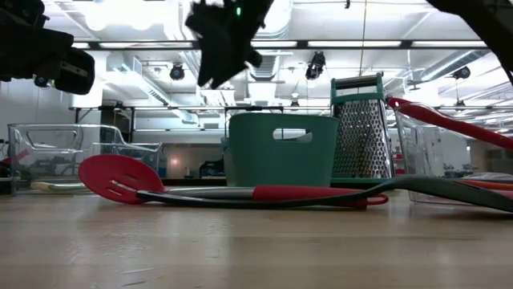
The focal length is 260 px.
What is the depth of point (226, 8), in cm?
42.0
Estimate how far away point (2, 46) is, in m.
0.288
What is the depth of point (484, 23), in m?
0.385
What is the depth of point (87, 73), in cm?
39.6
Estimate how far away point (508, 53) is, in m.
0.383
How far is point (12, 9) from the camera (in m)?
0.322
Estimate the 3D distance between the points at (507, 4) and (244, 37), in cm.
38.0
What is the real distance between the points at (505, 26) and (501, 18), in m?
0.014
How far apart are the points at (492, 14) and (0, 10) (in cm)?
64.5
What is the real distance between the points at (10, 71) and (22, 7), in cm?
8.4
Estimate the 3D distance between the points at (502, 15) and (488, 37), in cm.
3.1
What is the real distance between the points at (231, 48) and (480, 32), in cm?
38.9
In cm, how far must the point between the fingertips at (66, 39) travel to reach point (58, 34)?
0.8
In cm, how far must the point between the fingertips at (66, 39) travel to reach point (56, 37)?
0.9
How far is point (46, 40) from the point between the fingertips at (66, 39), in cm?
1.9
